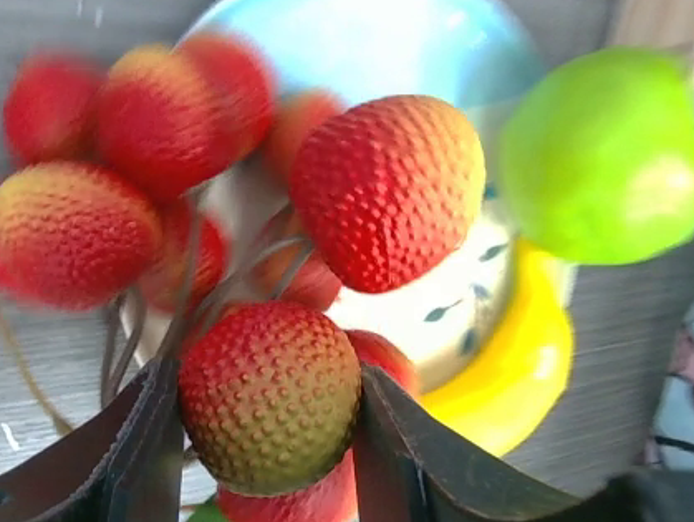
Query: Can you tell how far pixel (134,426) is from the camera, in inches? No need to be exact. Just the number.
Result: 4
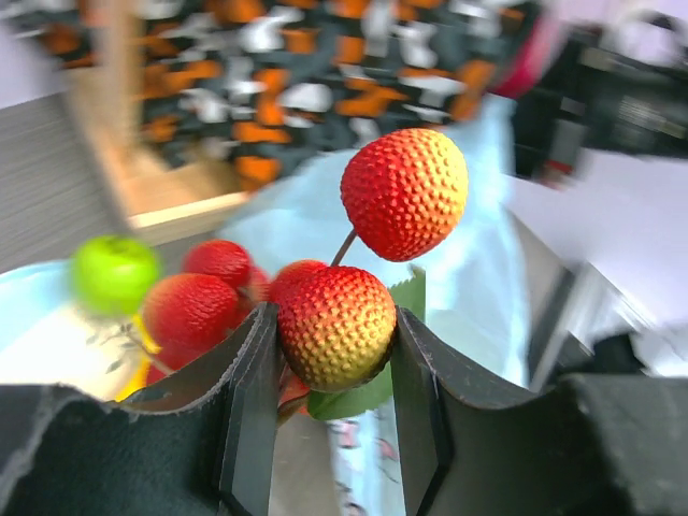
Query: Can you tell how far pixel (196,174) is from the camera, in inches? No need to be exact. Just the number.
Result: 22
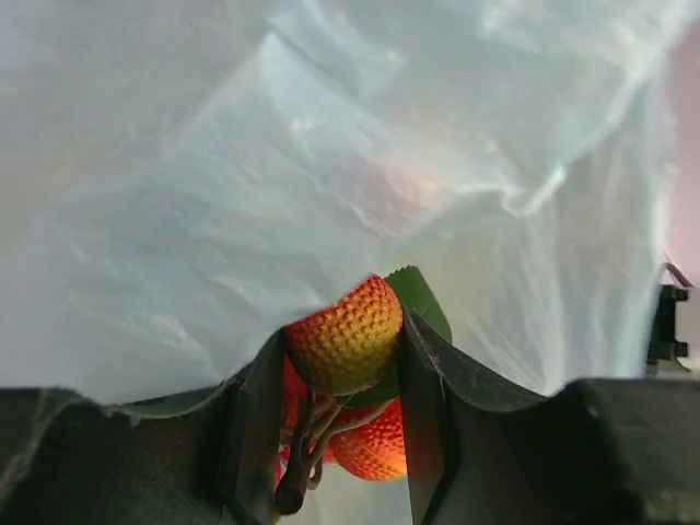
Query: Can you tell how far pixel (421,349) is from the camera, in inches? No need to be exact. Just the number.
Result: 4
